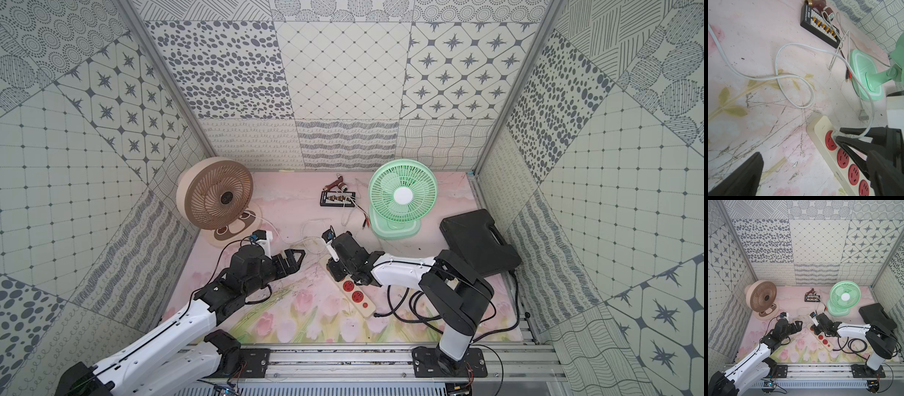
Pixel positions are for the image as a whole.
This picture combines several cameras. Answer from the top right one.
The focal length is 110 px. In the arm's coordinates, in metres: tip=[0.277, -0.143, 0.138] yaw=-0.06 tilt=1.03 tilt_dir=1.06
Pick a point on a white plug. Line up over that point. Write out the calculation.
White plug: pixel (836, 135)
Spot straight below the gripper: (773, 152)
Gap right in the image ≈ 0.102 m
Gap up in the image ≈ 0.026 m
Image right, in the arm's axes = (cos(yaw), sin(yaw)) = (cos(-0.06), sin(-0.06)) = (0.998, -0.060)
Image up, in the arm's axes = (-sin(yaw), cos(yaw)) = (0.060, 0.998)
Move = gap right × image right + gap up × image up = 0.102 × (0.998, -0.060) + 0.026 × (0.060, 0.998) = (0.103, 0.020) m
New position = tip + move = (0.277, -0.143) + (0.103, 0.020) = (0.380, -0.123) m
Length of the move = √(0.103² + 0.020²) = 0.105 m
Lined up before moving (within 0.02 m)? 0.105 ≥ 0.02, so no
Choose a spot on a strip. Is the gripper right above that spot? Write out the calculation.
Strip: pixel (819, 128)
Spot straight below the gripper: (773, 152)
Gap right in the image ≈ 0.073 m
Gap up in the image ≈ 0.038 m
Image right, in the arm's axes = (cos(yaw), sin(yaw)) = (cos(-0.06), sin(-0.06)) = (0.998, -0.060)
Image up, in the arm's axes = (-sin(yaw), cos(yaw)) = (0.060, 0.998)
Move = gap right × image right + gap up × image up = 0.073 × (0.998, -0.060) + 0.038 × (0.060, 0.998) = (0.075, 0.034) m
New position = tip + move = (0.277, -0.143) + (0.075, 0.034) = (0.352, -0.109) m
Length of the move = √(0.075² + 0.034²) = 0.082 m
Lined up (within 0.02 m)? 0.082 ≥ 0.02, so no
